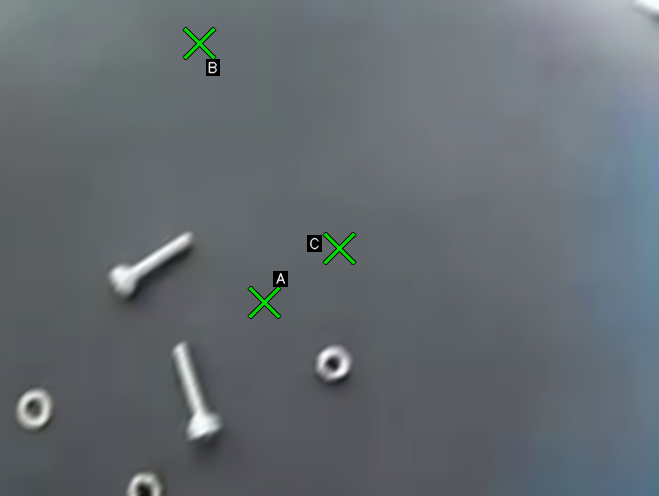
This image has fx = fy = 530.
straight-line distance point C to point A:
2.7 cm.
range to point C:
15.3 cm.
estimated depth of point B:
17.9 cm.
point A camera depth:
14.3 cm.
